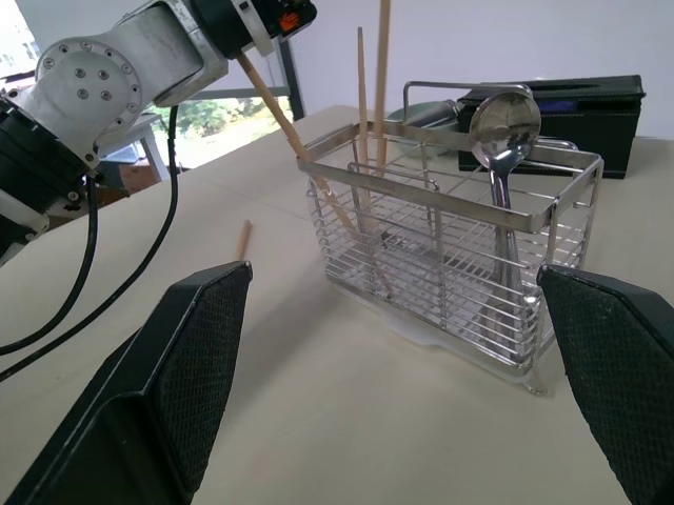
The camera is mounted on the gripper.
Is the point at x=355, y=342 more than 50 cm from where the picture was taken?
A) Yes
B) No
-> B
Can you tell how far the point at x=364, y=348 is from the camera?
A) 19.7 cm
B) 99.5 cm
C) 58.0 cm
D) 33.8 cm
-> D
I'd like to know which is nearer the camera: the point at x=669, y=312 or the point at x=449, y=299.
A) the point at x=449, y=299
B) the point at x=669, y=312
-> B
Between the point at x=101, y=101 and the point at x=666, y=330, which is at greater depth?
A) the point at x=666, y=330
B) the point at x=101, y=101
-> B
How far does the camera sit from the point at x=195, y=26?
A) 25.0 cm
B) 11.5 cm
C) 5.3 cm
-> A
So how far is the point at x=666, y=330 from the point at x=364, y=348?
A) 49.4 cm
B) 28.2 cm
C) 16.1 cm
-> B
